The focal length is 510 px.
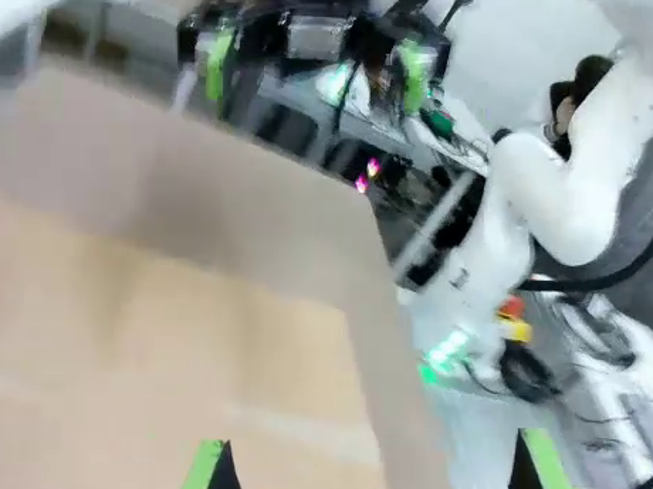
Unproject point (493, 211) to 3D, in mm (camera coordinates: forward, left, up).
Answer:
(754, -252, 52)

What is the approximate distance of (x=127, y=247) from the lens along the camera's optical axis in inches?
13.63

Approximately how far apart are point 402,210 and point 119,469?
2.770m

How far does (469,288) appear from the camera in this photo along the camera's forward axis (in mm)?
774

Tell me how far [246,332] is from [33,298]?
0.144m

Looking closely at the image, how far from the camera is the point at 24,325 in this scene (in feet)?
0.843

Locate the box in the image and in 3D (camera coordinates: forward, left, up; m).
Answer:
[95,366], at (0.264, 0.130, -0.067)

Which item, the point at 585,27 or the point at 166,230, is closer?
the point at 166,230

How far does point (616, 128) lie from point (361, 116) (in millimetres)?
1122

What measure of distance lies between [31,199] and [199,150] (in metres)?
0.281

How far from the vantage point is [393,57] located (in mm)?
269

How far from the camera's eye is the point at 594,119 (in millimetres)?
658

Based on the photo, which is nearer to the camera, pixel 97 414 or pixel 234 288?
pixel 97 414

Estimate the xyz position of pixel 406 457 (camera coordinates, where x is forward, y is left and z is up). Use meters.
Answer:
(0.464, -0.078, -0.205)

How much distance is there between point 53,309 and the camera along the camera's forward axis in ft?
0.907

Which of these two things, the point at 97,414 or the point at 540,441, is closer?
the point at 540,441

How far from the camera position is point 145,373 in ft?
0.913

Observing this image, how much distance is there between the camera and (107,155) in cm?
59.6
